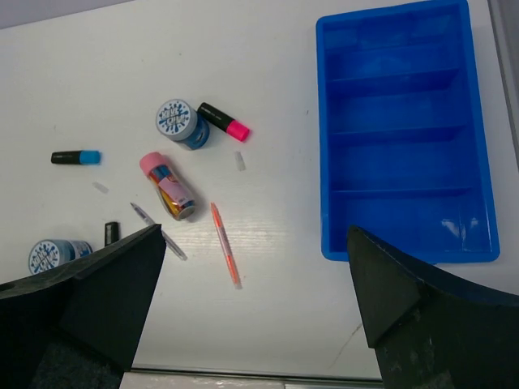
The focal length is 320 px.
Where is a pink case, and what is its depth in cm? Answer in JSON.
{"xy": [168, 186], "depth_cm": 50.9}
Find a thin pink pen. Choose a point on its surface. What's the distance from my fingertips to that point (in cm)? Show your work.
Where the fingertips would meet: at (254, 233), depth: about 14.9 cm
Thin pink pen: at (227, 254), depth: about 50.9 cm
Forward = object depth - fingertip depth = 50.9 - 14.9 = 36.0 cm
Right of the fingertips: about -5.7 cm
Down from the fingertips: about 8.0 cm
Straight-line distance = sqrt(forward^2 + right^2 + down^2) = sqrt(36.0^2 + (-5.7)^2 + 8.0^2) = 37.3 cm
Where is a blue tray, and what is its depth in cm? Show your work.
Pixel: (326, 146)
Opposite edges: (320, 135), (483, 130)
Span in the image = sqrt((483 - 320)^2 + (135 - 130)^2) = 163 px
Real span: about 19.8 cm
Depth = focal length * real span / span in the image = 320 * 19.8 / 163 = 38.9 cm
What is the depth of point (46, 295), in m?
0.071
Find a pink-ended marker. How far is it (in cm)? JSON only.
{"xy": [223, 121], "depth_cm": 54.0}
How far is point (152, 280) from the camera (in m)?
0.136
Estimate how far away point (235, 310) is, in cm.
49.2
